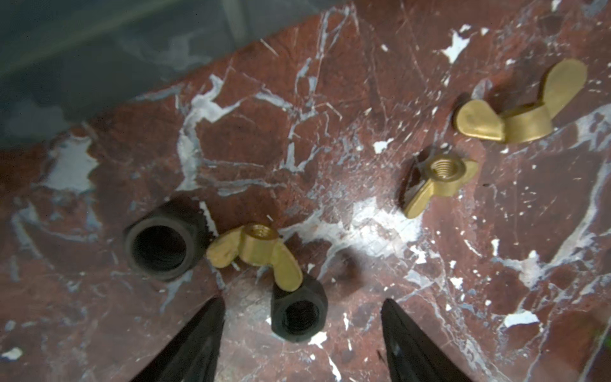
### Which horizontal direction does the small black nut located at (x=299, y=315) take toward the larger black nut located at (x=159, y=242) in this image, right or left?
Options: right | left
left

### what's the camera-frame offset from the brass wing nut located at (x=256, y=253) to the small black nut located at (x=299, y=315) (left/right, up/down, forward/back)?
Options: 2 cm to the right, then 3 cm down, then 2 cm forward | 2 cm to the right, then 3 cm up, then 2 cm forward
2 cm to the right, then 3 cm down, then 2 cm forward

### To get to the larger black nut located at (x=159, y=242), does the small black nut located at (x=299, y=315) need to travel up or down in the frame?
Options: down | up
up

